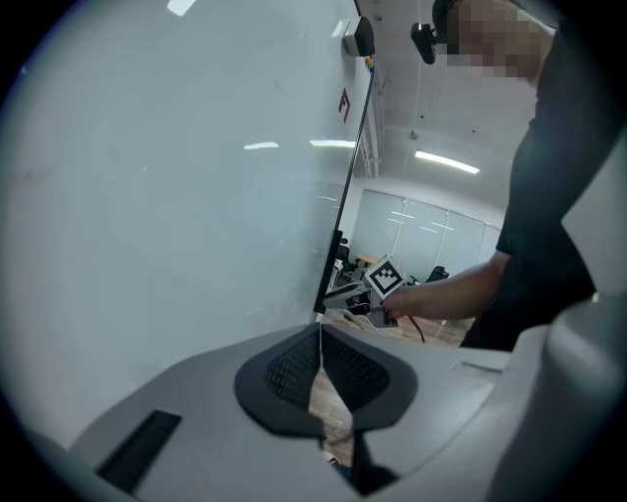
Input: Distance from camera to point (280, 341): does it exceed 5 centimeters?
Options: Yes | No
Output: Yes
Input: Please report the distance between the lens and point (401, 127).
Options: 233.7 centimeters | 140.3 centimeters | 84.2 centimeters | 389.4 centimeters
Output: 233.7 centimeters
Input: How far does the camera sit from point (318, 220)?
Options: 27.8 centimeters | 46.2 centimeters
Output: 27.8 centimeters
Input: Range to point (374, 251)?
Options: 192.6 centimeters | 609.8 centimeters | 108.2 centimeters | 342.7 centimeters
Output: 342.7 centimeters
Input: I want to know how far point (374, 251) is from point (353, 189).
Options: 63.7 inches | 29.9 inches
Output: 63.7 inches
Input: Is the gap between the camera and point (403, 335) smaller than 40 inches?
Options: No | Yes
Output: No
